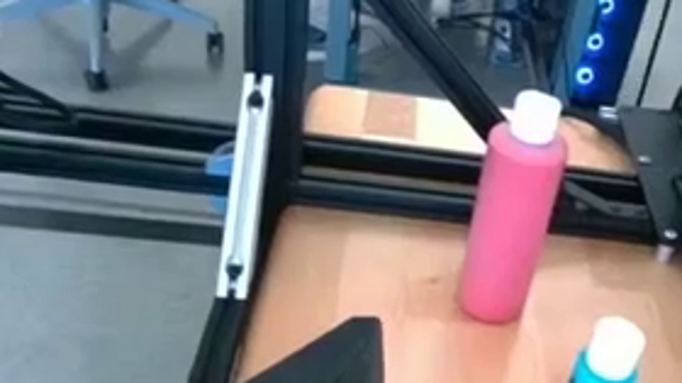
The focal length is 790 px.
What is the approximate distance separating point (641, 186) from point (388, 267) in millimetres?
233

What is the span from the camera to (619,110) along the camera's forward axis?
0.741 metres

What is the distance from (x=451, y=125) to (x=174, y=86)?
177.5 centimetres

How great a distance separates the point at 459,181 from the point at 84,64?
2.009m

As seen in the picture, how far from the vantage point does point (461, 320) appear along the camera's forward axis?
0.535m

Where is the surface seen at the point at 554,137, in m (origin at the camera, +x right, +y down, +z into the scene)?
(0.129, -0.033, 0.466)

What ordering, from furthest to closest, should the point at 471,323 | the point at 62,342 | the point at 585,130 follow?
the point at 62,342, the point at 585,130, the point at 471,323

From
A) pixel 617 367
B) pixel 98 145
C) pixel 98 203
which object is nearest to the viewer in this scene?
pixel 617 367

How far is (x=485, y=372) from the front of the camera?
19.62 inches

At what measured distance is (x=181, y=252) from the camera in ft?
5.978

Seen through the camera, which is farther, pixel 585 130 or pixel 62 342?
pixel 62 342

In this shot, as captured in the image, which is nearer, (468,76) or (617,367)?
(617,367)

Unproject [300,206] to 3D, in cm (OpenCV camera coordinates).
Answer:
(-2.8, 1.1, 62.8)

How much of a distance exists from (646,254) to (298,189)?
0.917 ft

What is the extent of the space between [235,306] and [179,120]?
207 mm

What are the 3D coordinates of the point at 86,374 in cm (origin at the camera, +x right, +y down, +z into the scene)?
(-44.9, 33.3, 154.6)

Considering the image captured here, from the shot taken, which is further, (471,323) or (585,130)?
(585,130)

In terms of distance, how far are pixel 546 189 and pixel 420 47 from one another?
0.447 ft

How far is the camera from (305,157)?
65.6 cm

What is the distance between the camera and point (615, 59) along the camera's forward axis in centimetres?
227.6

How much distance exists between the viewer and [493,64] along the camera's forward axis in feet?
7.438

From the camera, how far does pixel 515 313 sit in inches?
20.92

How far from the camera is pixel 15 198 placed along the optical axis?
76.47 inches
